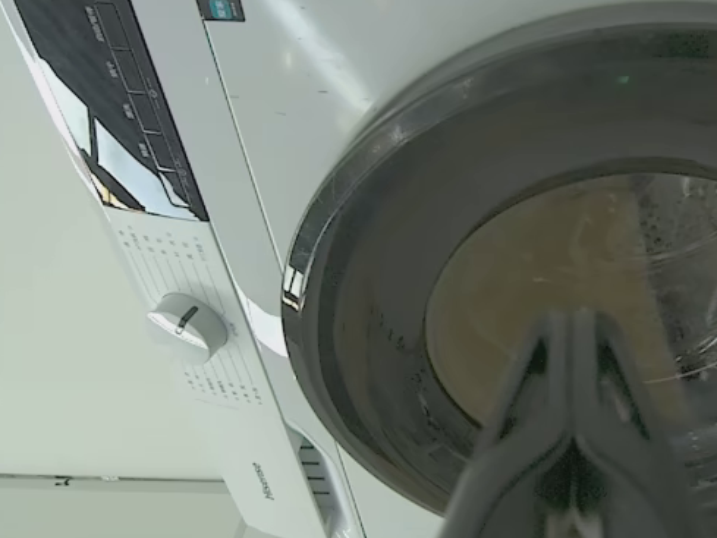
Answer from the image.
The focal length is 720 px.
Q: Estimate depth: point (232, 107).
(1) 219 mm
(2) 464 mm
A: 2
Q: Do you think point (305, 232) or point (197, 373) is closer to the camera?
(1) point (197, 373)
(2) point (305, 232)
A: 2
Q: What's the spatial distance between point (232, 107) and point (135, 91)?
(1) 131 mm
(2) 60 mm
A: 2
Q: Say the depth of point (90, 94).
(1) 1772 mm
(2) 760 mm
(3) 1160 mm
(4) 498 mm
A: 4
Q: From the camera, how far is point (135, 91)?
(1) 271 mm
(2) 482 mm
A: 2
